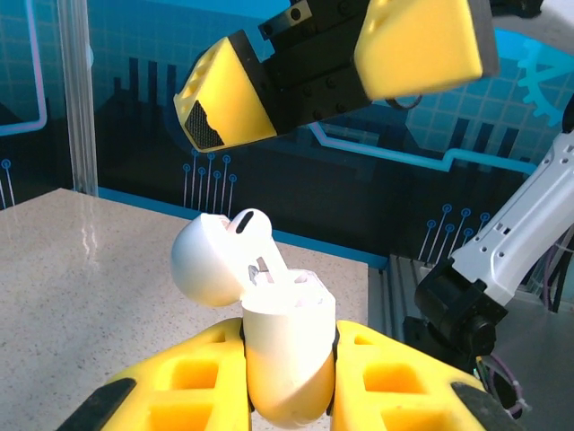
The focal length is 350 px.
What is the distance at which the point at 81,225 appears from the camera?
65.4cm

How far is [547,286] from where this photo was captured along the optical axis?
25.54 inches

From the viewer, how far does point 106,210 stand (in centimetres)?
72.6

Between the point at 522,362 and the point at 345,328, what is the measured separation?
0.57m

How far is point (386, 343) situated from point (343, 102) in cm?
14.8

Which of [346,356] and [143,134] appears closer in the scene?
[346,356]

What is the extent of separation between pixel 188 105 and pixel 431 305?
356 mm

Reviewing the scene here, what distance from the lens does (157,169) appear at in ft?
2.62

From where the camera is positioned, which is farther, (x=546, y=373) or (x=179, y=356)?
(x=546, y=373)

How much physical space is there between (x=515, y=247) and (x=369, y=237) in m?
0.39

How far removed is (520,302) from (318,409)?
737mm

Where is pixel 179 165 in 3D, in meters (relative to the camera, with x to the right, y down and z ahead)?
(-0.240, -0.111, 0.783)

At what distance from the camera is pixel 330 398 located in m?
0.08

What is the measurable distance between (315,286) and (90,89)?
0.84 m

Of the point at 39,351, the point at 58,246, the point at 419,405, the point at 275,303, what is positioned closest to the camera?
the point at 419,405

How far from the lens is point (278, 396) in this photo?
0.232ft

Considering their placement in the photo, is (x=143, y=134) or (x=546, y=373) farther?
(x=143, y=134)

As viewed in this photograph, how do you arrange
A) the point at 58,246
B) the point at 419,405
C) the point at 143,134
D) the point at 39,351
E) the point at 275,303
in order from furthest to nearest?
the point at 143,134 → the point at 58,246 → the point at 39,351 → the point at 275,303 → the point at 419,405

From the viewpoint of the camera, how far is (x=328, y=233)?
75.9 cm

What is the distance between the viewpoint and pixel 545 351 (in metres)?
0.53

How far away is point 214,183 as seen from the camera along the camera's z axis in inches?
30.67

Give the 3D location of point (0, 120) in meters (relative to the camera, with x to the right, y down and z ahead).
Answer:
(-0.517, -0.170, 0.623)

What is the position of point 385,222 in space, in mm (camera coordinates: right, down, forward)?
(203, 15, 723)
